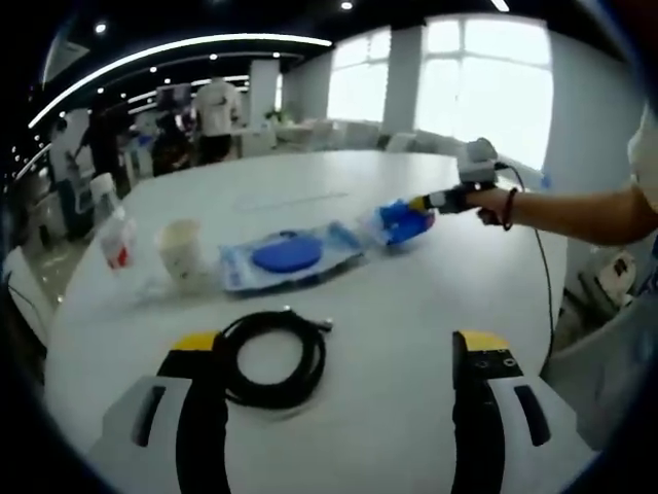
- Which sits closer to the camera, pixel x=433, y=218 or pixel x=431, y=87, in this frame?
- Pixel x=433, y=218.
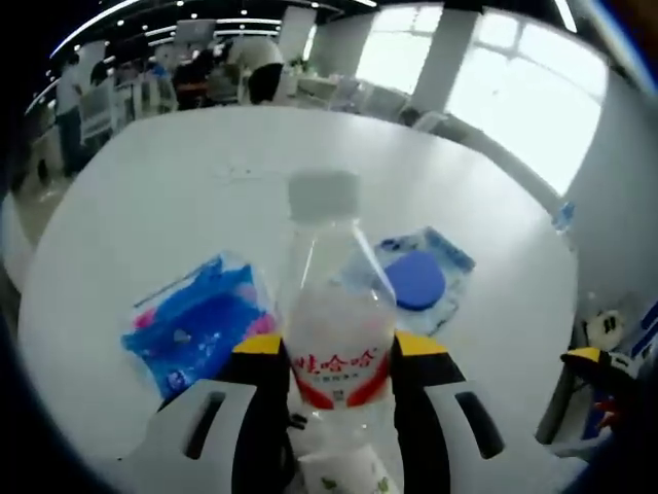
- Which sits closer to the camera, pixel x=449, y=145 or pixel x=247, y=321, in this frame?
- Pixel x=247, y=321.
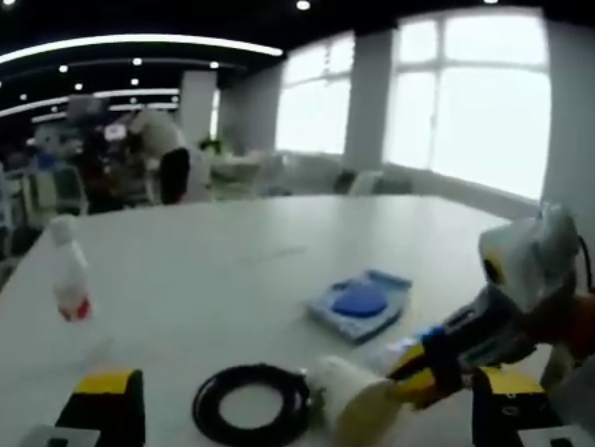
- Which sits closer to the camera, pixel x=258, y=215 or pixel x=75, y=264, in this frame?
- Pixel x=75, y=264.
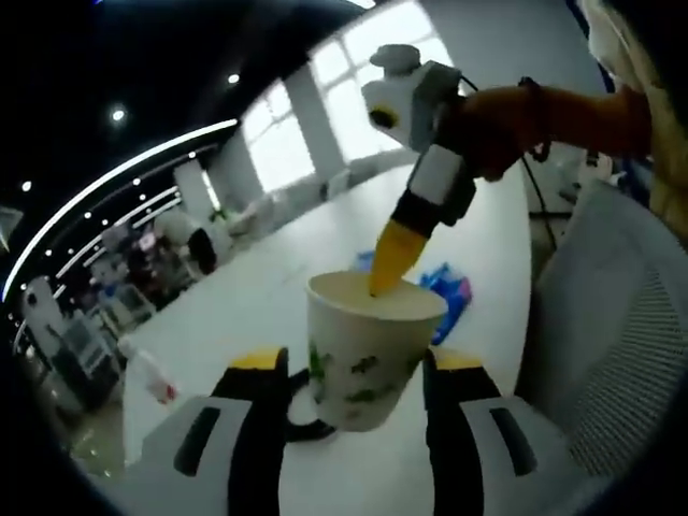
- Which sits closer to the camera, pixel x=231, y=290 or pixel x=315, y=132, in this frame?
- Pixel x=231, y=290.
